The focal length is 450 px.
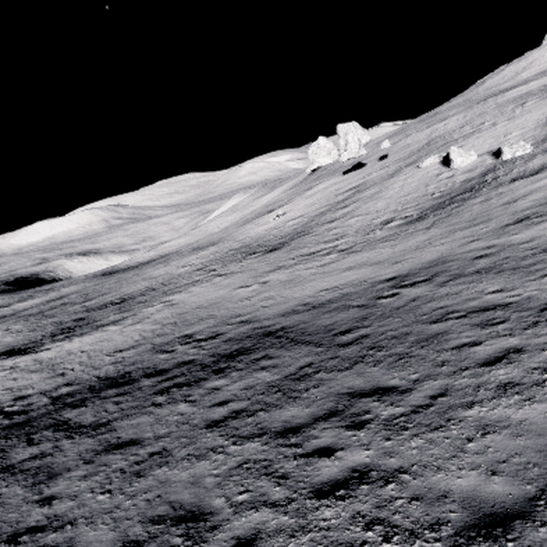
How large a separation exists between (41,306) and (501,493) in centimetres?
6478

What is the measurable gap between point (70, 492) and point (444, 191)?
86.7 feet

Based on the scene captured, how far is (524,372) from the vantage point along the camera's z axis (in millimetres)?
7311

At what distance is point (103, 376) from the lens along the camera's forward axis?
17.3 m

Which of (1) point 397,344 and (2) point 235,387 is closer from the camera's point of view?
(1) point 397,344

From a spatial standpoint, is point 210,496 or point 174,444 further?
point 174,444

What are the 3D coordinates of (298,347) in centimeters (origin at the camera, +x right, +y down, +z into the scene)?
(73, 219, 1273)

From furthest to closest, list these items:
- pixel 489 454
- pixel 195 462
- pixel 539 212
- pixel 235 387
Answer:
pixel 539 212 → pixel 235 387 → pixel 195 462 → pixel 489 454

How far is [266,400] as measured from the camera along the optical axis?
989cm

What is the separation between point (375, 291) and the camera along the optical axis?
1550cm

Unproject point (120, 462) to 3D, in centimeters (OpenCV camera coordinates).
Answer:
(-331, 410, 916)

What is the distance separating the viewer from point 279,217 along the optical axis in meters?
50.1

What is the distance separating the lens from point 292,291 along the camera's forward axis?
20.3 m

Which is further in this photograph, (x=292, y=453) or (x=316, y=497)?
(x=292, y=453)

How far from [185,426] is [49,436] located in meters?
5.19

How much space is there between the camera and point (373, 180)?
43501 millimetres

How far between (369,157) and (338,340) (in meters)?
52.2

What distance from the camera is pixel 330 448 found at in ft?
23.1

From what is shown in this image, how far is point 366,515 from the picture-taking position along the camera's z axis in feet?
17.3

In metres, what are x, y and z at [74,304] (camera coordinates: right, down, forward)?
(-21.93, 3.65, 49.49)

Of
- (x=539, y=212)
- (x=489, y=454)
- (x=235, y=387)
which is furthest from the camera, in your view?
(x=539, y=212)

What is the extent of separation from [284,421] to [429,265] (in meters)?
9.69

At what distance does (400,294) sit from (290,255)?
16.4 metres
